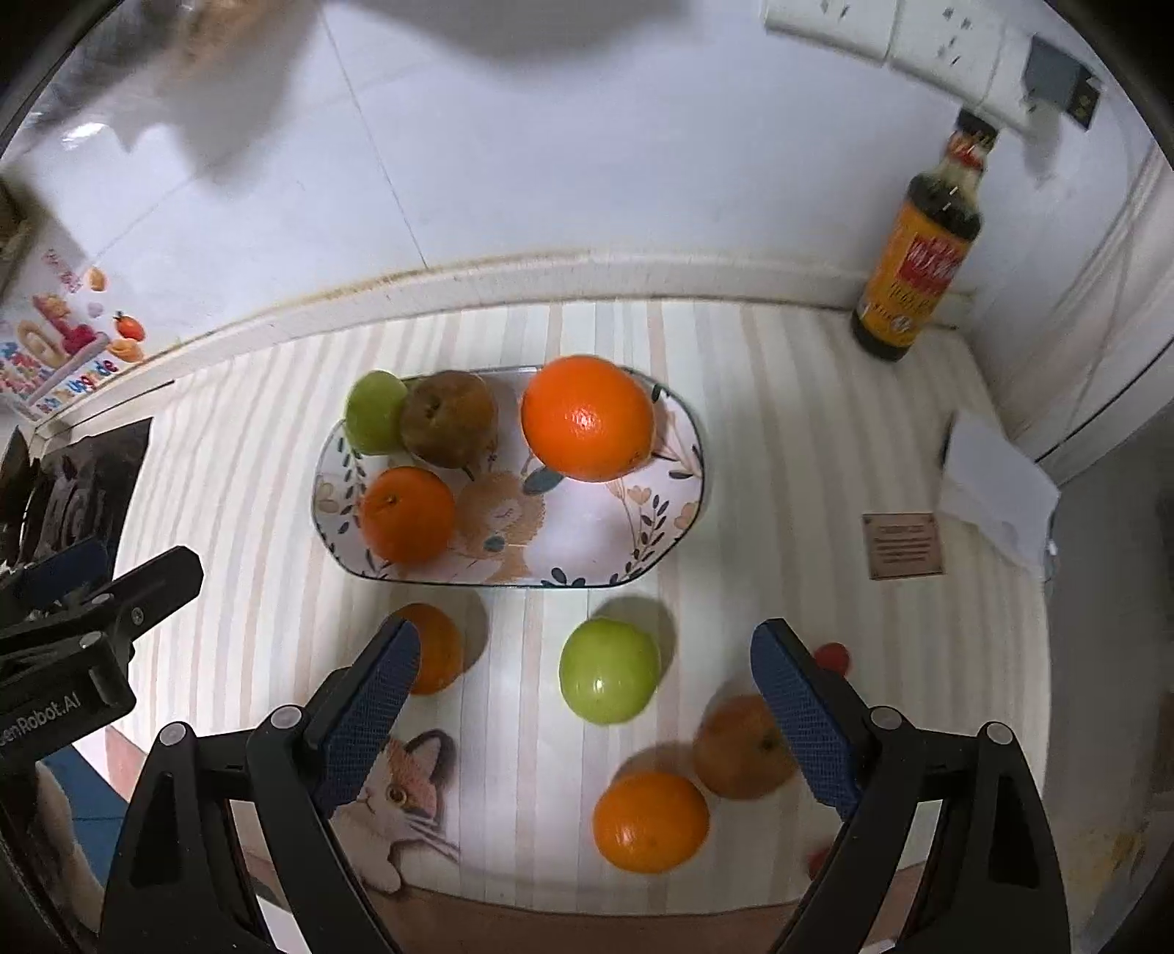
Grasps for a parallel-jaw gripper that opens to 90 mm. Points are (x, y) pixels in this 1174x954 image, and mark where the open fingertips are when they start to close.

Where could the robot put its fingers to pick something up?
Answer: [[588, 605], [630, 736]]

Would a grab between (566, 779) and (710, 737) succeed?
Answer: No

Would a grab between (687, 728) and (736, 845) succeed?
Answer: No

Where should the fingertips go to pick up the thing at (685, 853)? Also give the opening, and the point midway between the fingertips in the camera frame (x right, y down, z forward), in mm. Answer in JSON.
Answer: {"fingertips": [[576, 828], [722, 799]], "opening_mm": 85, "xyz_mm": [36, 180, 208]}

